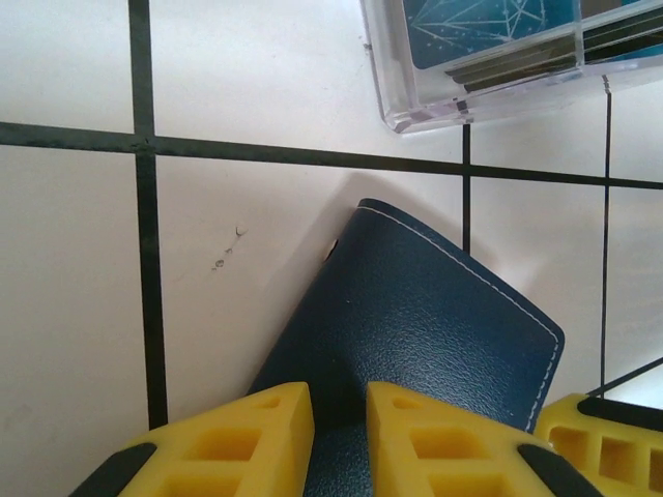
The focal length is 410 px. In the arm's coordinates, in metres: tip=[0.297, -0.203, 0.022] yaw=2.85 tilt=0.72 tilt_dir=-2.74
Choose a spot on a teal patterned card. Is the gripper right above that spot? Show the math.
Teal patterned card: at (488, 27)
Where the gripper would land: (335, 400)
Offset right in the picture ≈ 0.036 m
Offset up in the picture ≈ 0.088 m
Picture right, in the arm's axes = (cos(yaw), sin(yaw)) = (cos(2.85), sin(2.85)) = (-0.958, 0.287)
Picture up, in the arm's axes = (-sin(yaw), cos(yaw)) = (-0.287, -0.958)
Move = offset right * picture right + offset up * picture up = 0.036 * (-0.958, 0.287) + 0.088 * (-0.287, -0.958) = (-0.060, -0.074) m
New position = tip + move = (0.297, -0.203) + (-0.060, -0.074) = (0.237, -0.277) m
Length of the move = sqrt((-0.060)^2 + (-0.074)^2) = 0.095 m
Lined up (within 0.02 m)? 0.095 >= 0.02, so no
